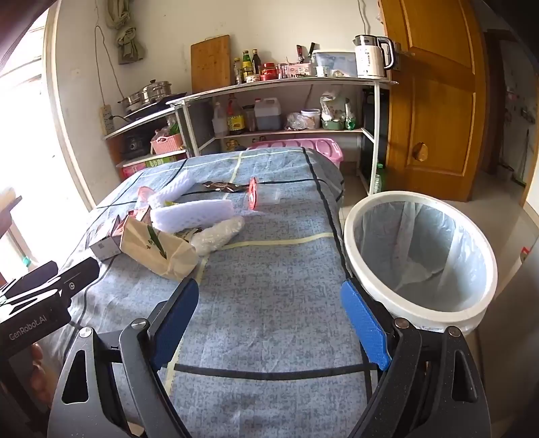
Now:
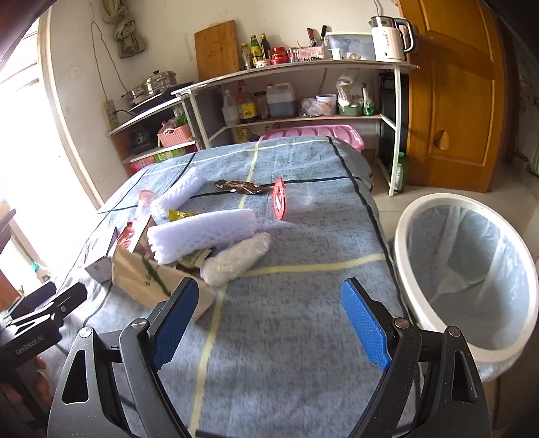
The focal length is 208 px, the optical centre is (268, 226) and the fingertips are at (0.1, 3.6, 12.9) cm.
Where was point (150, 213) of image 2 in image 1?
[148, 204]
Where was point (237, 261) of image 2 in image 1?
[217, 235]
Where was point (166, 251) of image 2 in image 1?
[164, 227]
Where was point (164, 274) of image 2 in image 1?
[163, 239]
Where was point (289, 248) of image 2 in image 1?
[258, 229]
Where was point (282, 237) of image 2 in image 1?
[253, 221]
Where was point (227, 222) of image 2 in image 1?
[211, 209]
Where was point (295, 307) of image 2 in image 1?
[259, 268]
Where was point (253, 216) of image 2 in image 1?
[231, 205]
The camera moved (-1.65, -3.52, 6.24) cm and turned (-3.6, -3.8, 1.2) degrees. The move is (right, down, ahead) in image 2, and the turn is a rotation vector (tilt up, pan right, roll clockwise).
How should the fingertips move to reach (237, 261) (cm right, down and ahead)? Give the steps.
Same point in image 1: (217, 235)
Lens distortion: small
With the camera's turn undone = (217, 235) rotated by (3.6, 3.8, -1.2) degrees = (232, 223)
Parallax in y = 223 - 261 = -38 px
Pixels from centre = 223 - 226 = -3 px
Depth = (focal length · move down - pixels from centre · move ahead) / parallax = (208 · (-3.52) - (-3) · 6.24) / (-38) = (-732.16 - (-18.72)) / (-38) = -713.44 / (-38) = 18.8 cm
Right of the camera = (x - centre x) · depth / focal length = (237 - 268) · 18.8 / 208 = -2.8 cm
Down from the camera = (y - centre y) · depth / focal length = (261 - 226) · 18.8 / 208 = 3.2 cm
From the fingertips = (right, down, depth) - fingertips = (-2.8, 3.2, 18.8) - (0.1, 3.6, 12.9) = (-2.9, -0.4, 5.9) cm
If I closed now, would that point be between the fingertips? no
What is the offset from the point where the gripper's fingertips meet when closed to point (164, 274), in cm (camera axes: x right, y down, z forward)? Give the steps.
Same point in image 1: (163, 239)
Lens distortion: too large to triangulate
Estimated depth ≈ 14.4 cm
Right of the camera ≈ -8.0 cm
Down from the camera ≈ 3.7 cm
From the fingertips = (right, down, depth) - fingertips = (-8.0, 3.7, 14.4) - (0.1, 3.6, 12.9) = (-8.1, 0.1, 1.5) cm
If I closed now, would that point be between the fingertips? no
